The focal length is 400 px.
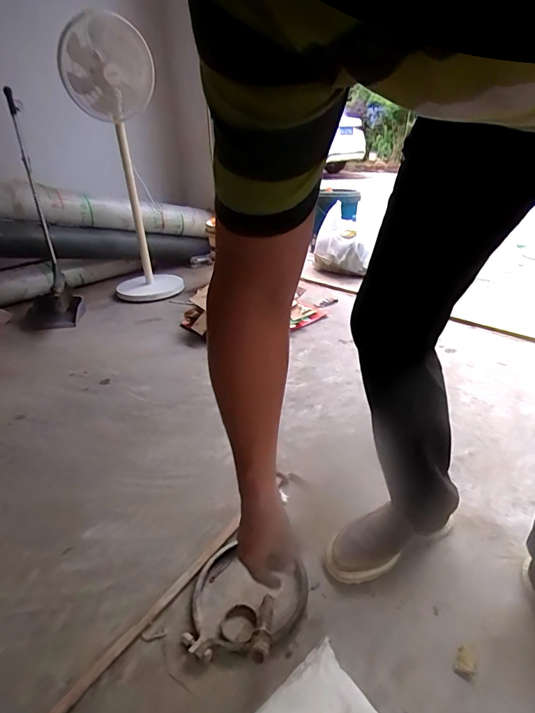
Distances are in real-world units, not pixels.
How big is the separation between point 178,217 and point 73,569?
175.2cm

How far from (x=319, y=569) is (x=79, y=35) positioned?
1.78 metres

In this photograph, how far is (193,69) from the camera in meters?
2.13

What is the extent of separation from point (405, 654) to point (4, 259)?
178.9cm

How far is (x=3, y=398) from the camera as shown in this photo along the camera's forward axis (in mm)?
1247

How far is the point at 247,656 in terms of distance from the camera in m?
0.60

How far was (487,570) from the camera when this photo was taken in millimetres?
724

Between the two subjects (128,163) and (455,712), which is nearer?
(455,712)

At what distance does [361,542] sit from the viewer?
0.72 m

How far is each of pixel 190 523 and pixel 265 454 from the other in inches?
18.39

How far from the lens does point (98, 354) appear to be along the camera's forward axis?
1.46m

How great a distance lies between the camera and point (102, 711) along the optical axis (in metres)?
0.56

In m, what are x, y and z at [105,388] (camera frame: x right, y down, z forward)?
(-0.552, 0.111, 1.366)

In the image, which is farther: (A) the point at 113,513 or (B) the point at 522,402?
(B) the point at 522,402

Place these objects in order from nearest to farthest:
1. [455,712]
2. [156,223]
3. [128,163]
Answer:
[455,712]
[128,163]
[156,223]

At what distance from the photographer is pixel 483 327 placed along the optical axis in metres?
1.46

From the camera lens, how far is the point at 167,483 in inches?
36.80

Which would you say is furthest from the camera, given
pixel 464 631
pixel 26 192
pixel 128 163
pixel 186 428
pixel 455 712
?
pixel 128 163

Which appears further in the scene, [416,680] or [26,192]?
[26,192]

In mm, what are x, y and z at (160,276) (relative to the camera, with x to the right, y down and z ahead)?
(-532, -395, 1981)

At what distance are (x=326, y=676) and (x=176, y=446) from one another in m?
0.59

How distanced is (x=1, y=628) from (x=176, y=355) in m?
0.86

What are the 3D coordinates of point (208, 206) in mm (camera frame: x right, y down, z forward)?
(-335, -845, 2258)
